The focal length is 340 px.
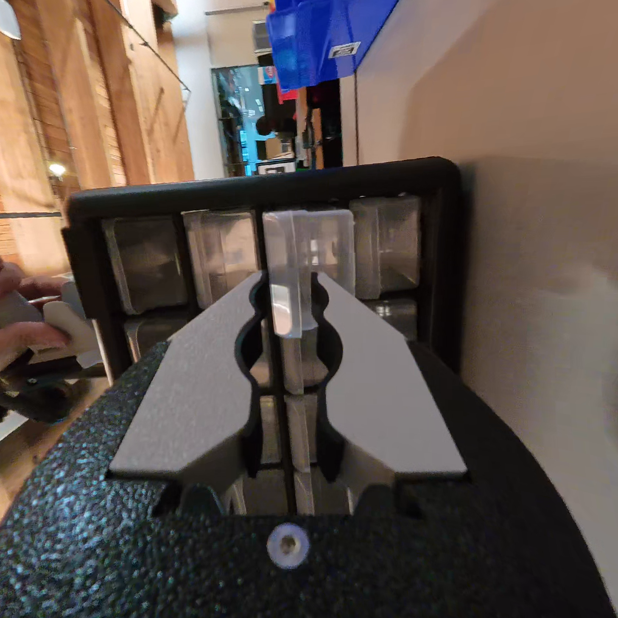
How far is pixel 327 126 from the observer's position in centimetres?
195.3

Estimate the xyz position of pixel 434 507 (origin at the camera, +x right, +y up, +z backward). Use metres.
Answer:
(0.021, -0.034, -0.060)

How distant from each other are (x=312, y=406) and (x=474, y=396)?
152 mm

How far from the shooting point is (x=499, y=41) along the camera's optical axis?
5.88 inches

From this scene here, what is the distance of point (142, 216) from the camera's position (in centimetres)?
18.2

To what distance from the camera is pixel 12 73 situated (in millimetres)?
2701

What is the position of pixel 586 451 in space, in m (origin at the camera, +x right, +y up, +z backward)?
(0.090, -0.047, -0.117)

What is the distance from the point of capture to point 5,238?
2895 mm

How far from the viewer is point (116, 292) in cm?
19.3

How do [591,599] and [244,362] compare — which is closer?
[591,599]

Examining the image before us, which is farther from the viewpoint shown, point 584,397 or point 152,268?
point 152,268

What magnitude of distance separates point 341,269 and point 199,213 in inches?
3.36

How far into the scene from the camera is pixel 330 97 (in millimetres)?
1789

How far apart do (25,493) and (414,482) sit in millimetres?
70

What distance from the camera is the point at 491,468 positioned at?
0.218ft

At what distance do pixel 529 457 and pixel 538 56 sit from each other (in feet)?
0.453

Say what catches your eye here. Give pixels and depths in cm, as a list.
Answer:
- pale tabletop (567, 300): 12.1 cm
- black plastic cabinet (263, 186): 17.5 cm

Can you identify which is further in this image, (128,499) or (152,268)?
(152,268)
